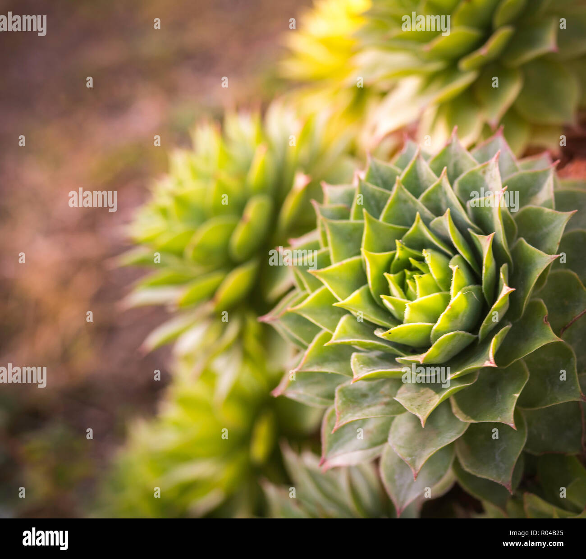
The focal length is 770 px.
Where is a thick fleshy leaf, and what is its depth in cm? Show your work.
Position in the image: (430, 394)
Opposite edges: (402, 404), (478, 376)
Apparent size = √((478 - 402)² + (404 - 376)²) = 81 px
True size ≈ 1.6 cm
Distance = focal length · true size / apparent size = 770 · 1.6 / 81 = 15.2 cm
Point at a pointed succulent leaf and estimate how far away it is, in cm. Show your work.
Position in the image: (492, 450)
Opposite edges: (462, 466), (526, 431)
Apparent size = √((526 - 462)² + (466 - 431)²) = 73 px
True size ≈ 1.5 cm
Distance = focal length · true size / apparent size = 770 · 1.5 / 73 = 15.8 cm
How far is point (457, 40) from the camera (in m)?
0.206
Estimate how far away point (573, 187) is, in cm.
17.7
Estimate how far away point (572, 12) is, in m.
0.208
